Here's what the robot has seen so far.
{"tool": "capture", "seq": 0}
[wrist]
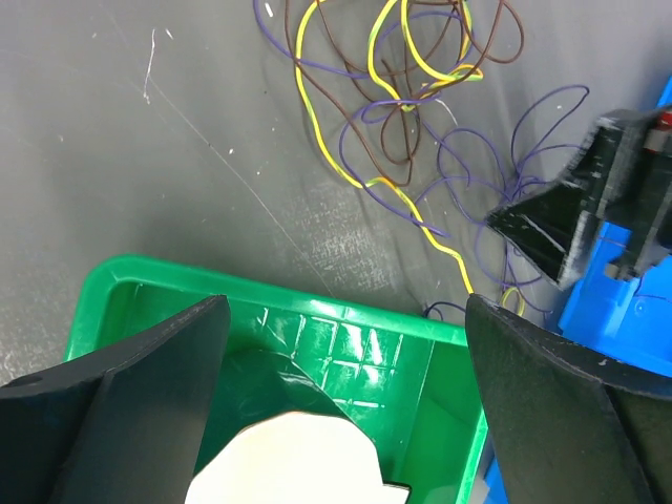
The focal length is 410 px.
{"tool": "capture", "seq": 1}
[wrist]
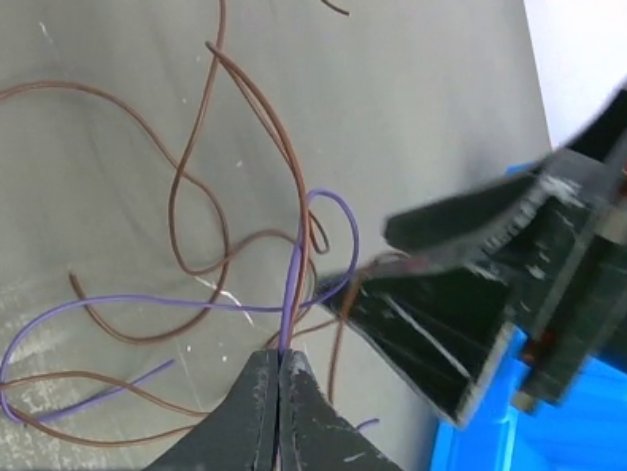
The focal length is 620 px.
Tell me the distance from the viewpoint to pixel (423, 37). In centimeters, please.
The z-distance from the camera to pixel (423, 37) is 44.9 cm.
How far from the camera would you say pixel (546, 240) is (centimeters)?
From the viewpoint of this photo, pixel (546, 240) is 17.8 cm away.
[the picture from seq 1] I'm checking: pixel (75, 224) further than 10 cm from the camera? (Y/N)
Y
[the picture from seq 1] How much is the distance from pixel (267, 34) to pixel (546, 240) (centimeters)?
Pixel (267, 34) and pixel (546, 240) sit about 20.4 cm from each other.
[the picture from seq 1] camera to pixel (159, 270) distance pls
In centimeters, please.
The estimated depth of pixel (159, 270) from the camera is 26.1 cm.
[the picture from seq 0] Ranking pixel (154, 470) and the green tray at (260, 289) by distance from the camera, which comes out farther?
Checking pixel (154, 470) against the green tray at (260, 289), the farther from the camera turns out to be the green tray at (260, 289).
